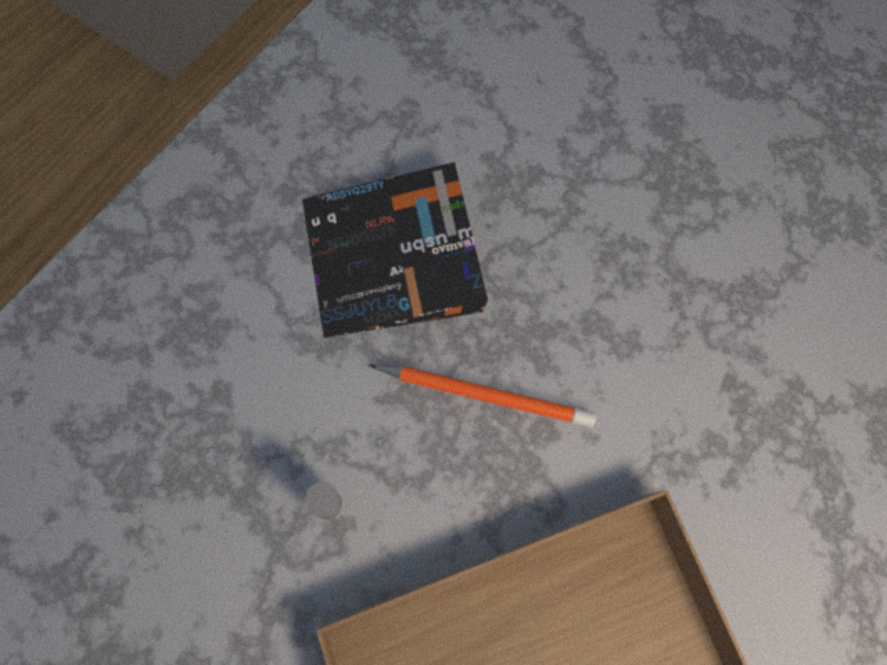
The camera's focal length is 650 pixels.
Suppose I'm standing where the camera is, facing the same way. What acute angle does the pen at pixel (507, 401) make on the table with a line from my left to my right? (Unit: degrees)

13

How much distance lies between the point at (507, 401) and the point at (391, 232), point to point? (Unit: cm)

12.8

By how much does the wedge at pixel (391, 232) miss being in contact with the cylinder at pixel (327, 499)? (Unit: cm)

9.0

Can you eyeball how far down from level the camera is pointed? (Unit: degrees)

70

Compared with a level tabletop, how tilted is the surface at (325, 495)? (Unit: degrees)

0

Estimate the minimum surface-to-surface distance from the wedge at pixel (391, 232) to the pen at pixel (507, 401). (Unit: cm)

2.2

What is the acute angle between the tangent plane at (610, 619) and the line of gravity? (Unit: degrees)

90

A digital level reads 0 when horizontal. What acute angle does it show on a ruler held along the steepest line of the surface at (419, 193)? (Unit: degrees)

12

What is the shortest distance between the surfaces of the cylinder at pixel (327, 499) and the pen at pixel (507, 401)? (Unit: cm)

7.2

